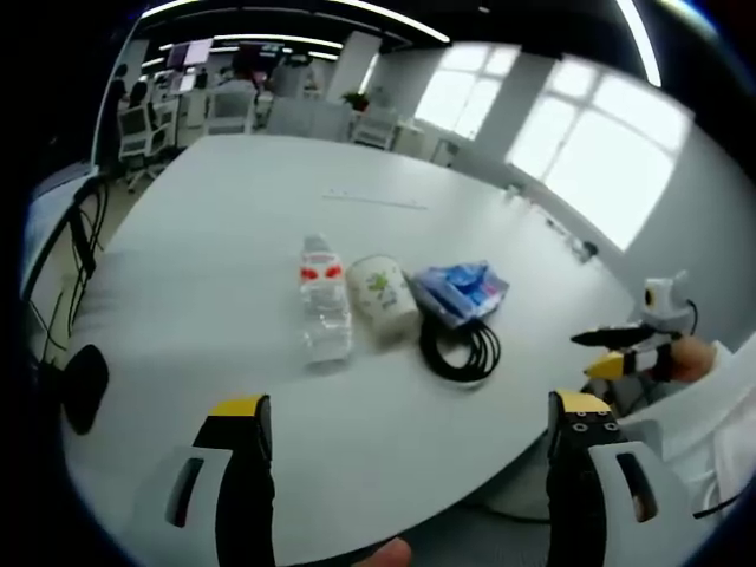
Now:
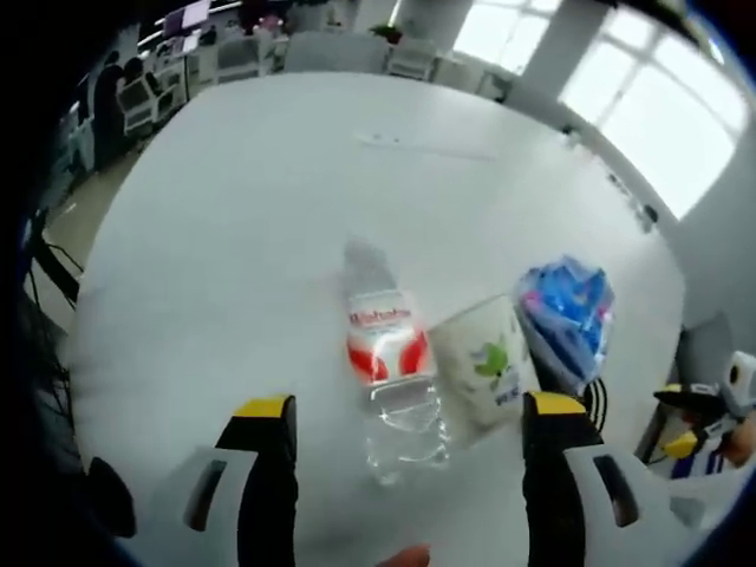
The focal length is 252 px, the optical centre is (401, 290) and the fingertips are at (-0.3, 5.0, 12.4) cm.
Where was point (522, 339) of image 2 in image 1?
[402, 280]
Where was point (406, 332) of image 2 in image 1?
[330, 263]
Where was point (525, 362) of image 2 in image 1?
[402, 288]
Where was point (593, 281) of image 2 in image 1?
[480, 269]
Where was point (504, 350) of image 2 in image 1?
[386, 278]
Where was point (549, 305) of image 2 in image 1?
[438, 280]
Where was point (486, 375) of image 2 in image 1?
[375, 290]
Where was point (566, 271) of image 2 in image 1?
[460, 267]
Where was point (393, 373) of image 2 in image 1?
[321, 279]
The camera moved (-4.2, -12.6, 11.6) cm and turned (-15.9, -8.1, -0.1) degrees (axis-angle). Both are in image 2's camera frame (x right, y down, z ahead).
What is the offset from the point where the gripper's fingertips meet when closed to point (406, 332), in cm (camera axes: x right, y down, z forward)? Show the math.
In image 1: (330, 263)
Lens distortion: small
Corrected for the turn = (330, 263) rotated by (15.9, 8.1, 0.1) degrees = (364, 190)
Parallax in y = 190 - 332 = -142 px
Pixels from centre = 190 - 290 = -100 px
Depth = (focal length · move down - pixels from centre · move ahead) / parallax = (252 · (-12.6) - (-100) · 11.6) / (-142) = (-3175.2 - (-1160)) / (-142) = -2015.2 / (-142) = 14.2 cm
Right of the camera = (x - centre x) · depth / focal length = (406 - 401) · 14.2 / 252 = 0.3 cm
Down from the camera = (y - centre y) · depth / focal length = (332 - 290) · 14.2 / 252 = 2.4 cm
Offset = (right, down, depth) - fingertips = (0.3, 2.4, 14.2) - (-0.3, 5.0, 12.4) = (0.6, -2.6, 1.8) cm
Between the fingers? no
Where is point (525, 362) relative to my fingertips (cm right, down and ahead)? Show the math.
In image 1: (402, 288)
Lens distortion: significant, but it mostly cancels in the depth
Corrected for the turn = (402, 288) rotated by (15.9, 8.1, 0.1) degrees = (439, 216)
Parallax in y = 216 - 362 = -146 px
Pixels from centre = 216 - 290 = -74 px
Depth = (focal length · move down - pixels from centre · move ahead) / parallax = (252 · (-12.6) - (-74) · 11.6) / (-146) = (-3175.2 - (-858.4)) / (-146) = -2316.8 / (-146) = 15.9 cm
Right of the camera ≈ 8.8 cm
Down from the camera ≈ 5.1 cm
Offset = (right, down, depth) - fingertips = (8.8, 5.1, 15.9) - (-0.3, 5.0, 12.4) = (9.1, 0.1, 3.5) cm
Between the fingers? no
